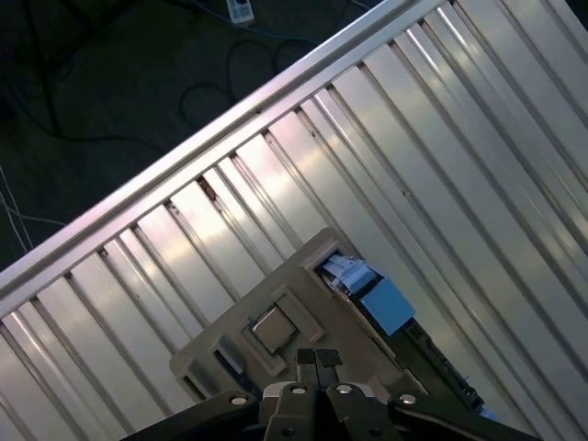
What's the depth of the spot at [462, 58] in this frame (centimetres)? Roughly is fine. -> Somewhere near 37 cm.
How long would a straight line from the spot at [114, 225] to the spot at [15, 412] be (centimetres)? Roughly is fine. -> I'd say 20 cm.
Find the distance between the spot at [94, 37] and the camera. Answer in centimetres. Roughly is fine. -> Somewhere near 117 cm.
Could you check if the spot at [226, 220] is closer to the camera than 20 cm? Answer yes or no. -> No.
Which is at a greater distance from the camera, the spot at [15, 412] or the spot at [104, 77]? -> The spot at [104, 77] is farther.
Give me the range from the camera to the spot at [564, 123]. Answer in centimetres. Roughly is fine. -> Maybe 37 cm.
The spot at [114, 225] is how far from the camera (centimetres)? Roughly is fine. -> Estimated at 36 cm.
